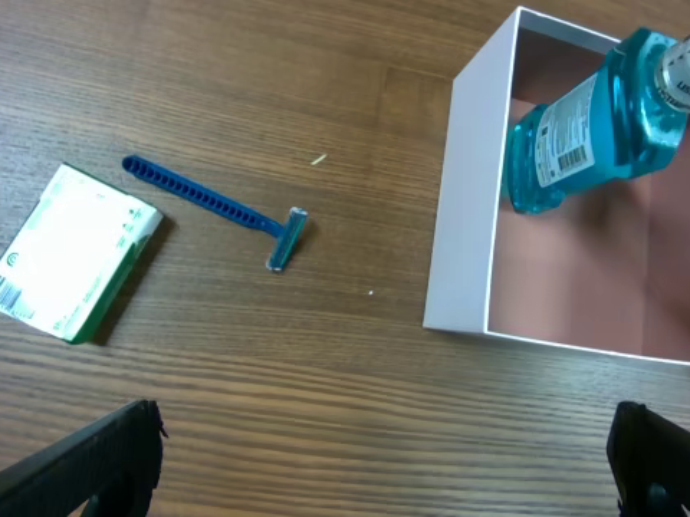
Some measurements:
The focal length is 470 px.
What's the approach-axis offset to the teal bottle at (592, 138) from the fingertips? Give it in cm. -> around 19.3 cm
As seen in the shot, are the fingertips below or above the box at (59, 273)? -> below
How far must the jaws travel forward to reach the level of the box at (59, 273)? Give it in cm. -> around 15.1 cm
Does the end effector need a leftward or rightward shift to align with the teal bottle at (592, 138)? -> right
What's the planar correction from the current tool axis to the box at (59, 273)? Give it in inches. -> 7.0 in left and 1.8 in down
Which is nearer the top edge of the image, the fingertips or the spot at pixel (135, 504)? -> the fingertips
